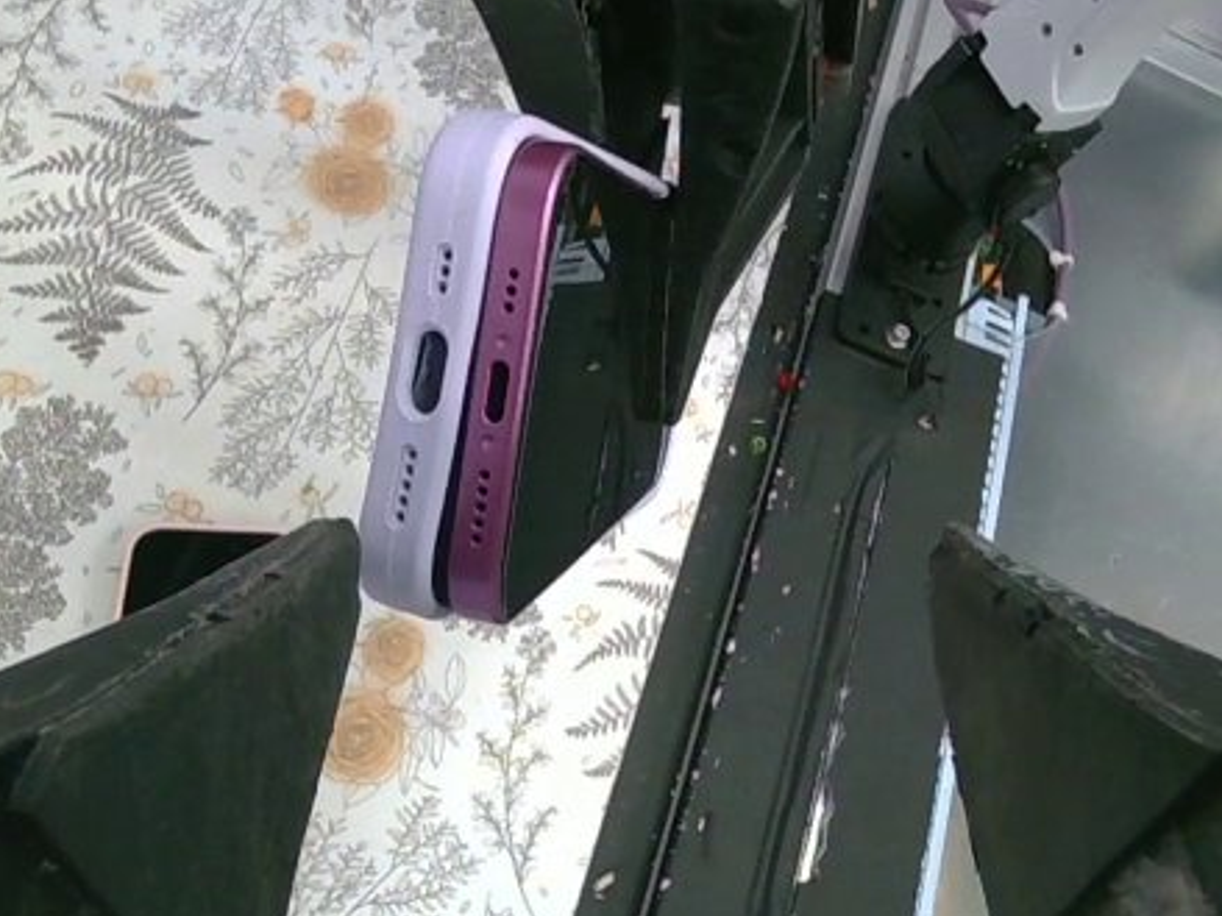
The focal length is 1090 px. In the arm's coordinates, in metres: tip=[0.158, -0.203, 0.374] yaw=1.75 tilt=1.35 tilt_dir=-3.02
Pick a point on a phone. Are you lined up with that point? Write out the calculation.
Phone: pixel (555, 466)
Spot straight below the gripper: (420, 829)
Gap right in the picture ≈ -0.009 m (measured parallel to the ground, though from here the point appears right of the landing spot)
Gap up in the picture ≈ 0.019 m
Picture right, in the arm's axes = (cos(yaw), sin(yaw)) = (cos(1.75), sin(1.75)) = (-0.178, 0.984)
Picture up, in the arm's axes = (-sin(yaw), cos(yaw)) = (-0.984, -0.178)
Move = gap right * picture right + gap up * picture up = -0.009 * (-0.178, 0.984) + 0.019 * (-0.984, -0.178) = (-0.017, -0.012) m
New position = tip + move = (0.158, -0.203) + (-0.017, -0.012) = (0.141, -0.215) m
Distance to move = sqrt((-0.017)^2 + (-0.012)^2) = 0.021 m
Lined up (within 0.02 m)? 0.021 >= 0.02, so no
